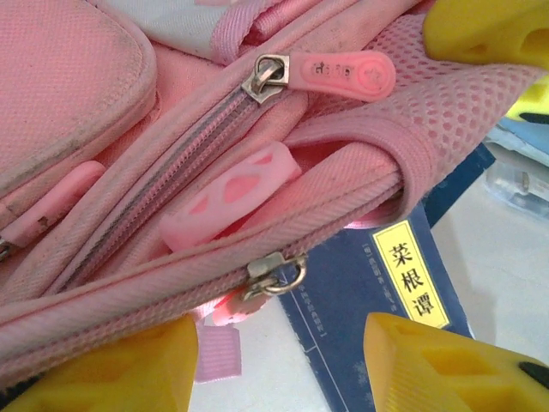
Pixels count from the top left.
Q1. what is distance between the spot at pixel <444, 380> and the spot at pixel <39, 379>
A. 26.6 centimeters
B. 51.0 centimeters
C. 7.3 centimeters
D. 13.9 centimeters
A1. C

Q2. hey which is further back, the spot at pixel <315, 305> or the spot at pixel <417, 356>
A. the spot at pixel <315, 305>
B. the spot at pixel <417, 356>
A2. A

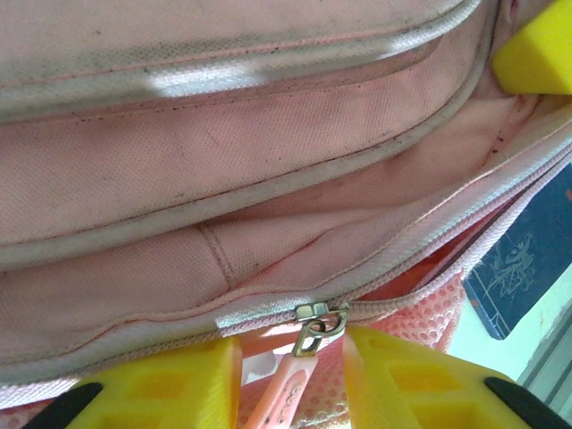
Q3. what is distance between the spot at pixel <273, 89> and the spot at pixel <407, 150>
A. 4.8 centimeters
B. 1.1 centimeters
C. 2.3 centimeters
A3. A

